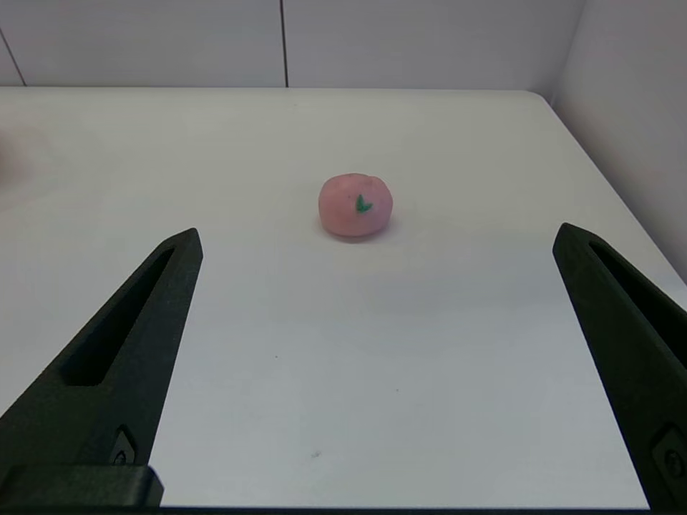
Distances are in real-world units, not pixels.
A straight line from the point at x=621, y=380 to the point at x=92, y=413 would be 96 millimetres long.
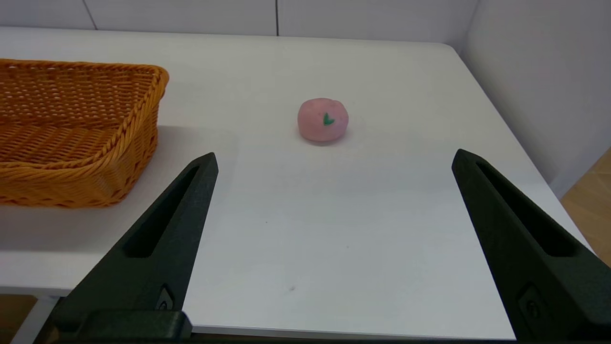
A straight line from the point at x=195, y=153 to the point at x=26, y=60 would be 224 millimetres long.
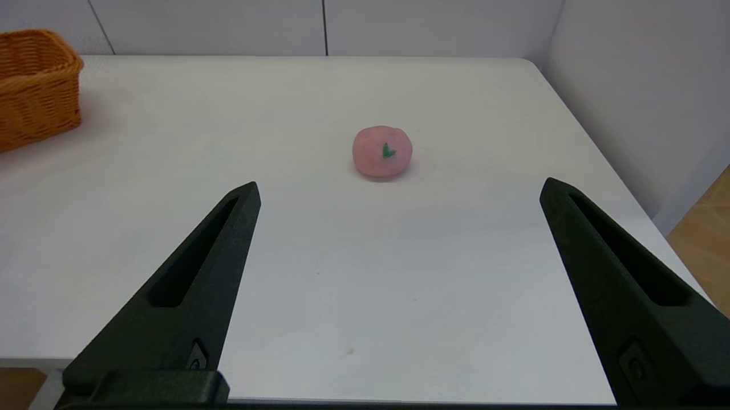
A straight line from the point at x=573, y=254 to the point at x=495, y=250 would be 228 millimetres long.
